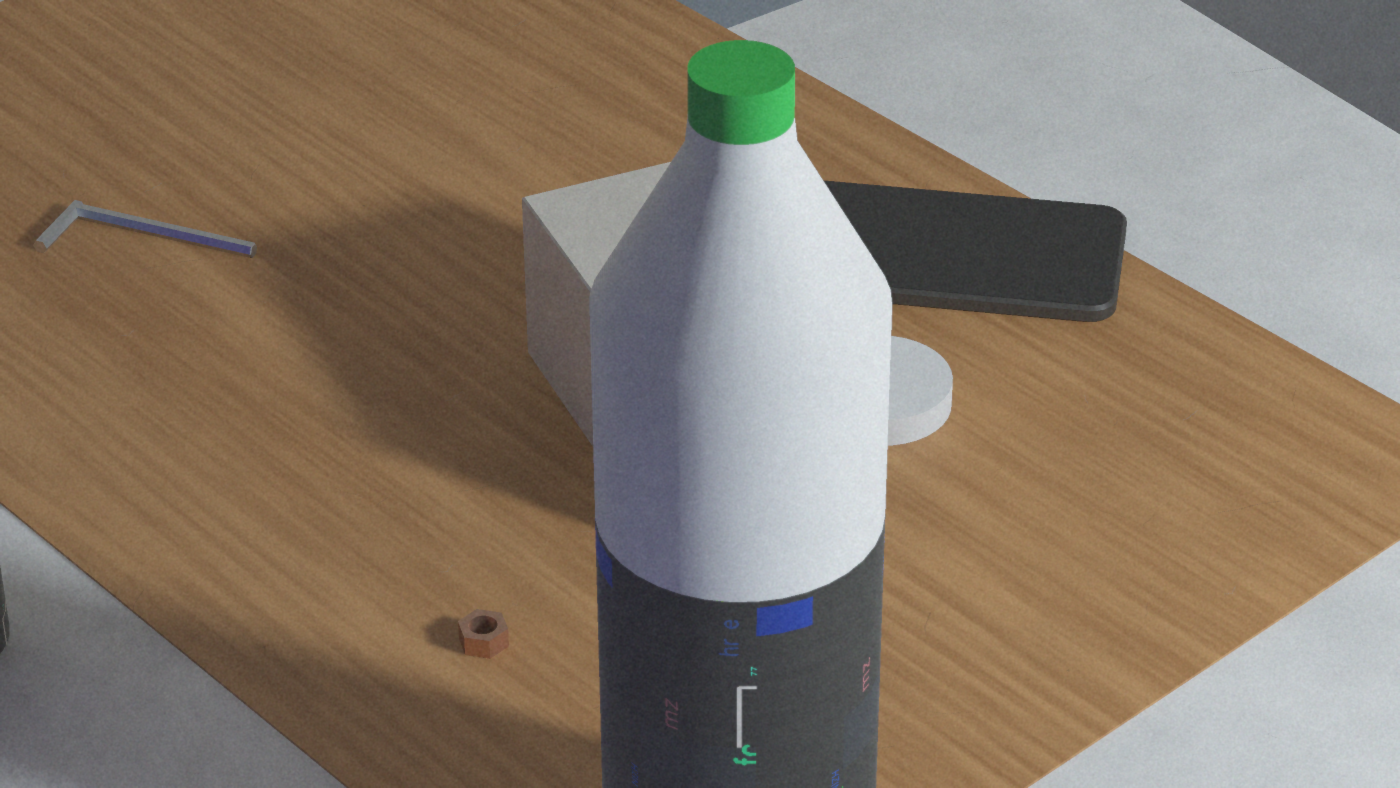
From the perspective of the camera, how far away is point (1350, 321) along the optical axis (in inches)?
56.77

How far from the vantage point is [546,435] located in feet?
4.531

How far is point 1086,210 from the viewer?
4.889 ft

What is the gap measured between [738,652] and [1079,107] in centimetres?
56.4

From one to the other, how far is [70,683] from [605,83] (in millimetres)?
438

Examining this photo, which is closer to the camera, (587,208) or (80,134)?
(587,208)

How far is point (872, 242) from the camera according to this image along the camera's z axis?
1.472 meters

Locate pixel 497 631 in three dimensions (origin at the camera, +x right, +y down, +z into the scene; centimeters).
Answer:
(-7.2, 8.4, 127.4)

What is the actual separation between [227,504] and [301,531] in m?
0.033

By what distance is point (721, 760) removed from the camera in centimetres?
109.5

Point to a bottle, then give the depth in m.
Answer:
(740,458), 1.027 m

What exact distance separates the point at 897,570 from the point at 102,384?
0.327 meters

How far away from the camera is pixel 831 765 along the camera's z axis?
1110 millimetres

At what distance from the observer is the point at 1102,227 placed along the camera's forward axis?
148.0cm

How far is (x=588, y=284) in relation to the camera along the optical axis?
1.332 metres

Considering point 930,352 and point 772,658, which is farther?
point 930,352

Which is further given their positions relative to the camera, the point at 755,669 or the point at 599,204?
the point at 599,204

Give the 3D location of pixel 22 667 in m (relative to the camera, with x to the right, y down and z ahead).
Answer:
(-0.240, 0.097, 1.275)

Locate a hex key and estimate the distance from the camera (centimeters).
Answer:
[141,227], 149.1 centimeters
